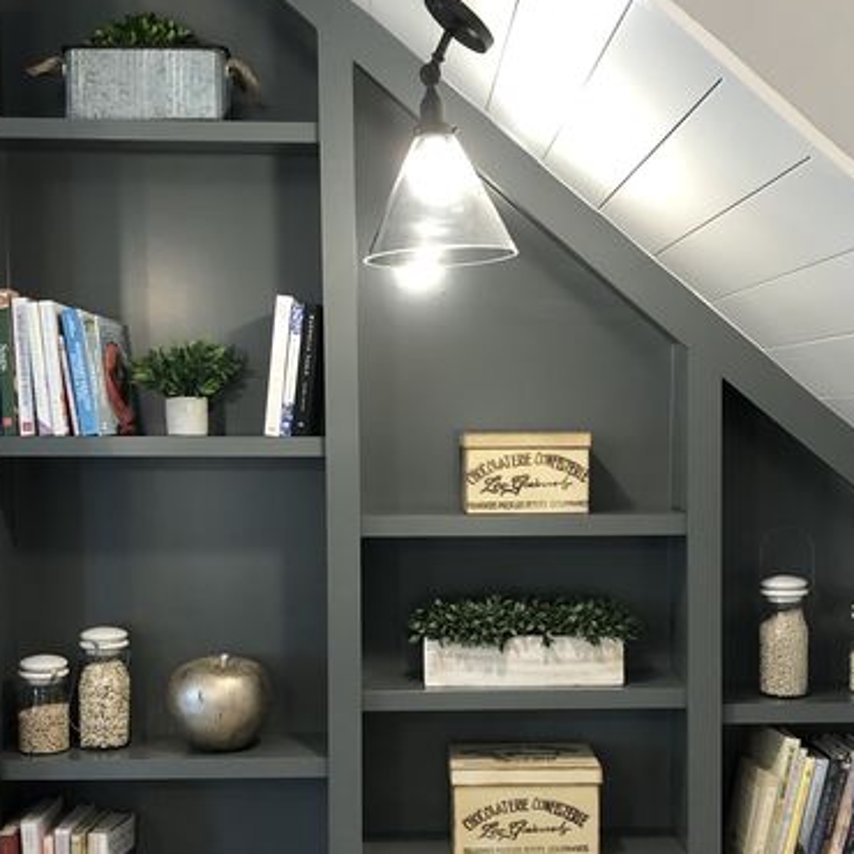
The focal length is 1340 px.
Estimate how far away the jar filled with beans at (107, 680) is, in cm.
252.0
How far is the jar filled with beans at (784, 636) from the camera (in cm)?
254.5
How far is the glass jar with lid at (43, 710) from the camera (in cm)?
249.3
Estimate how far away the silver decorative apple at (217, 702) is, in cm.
249.2
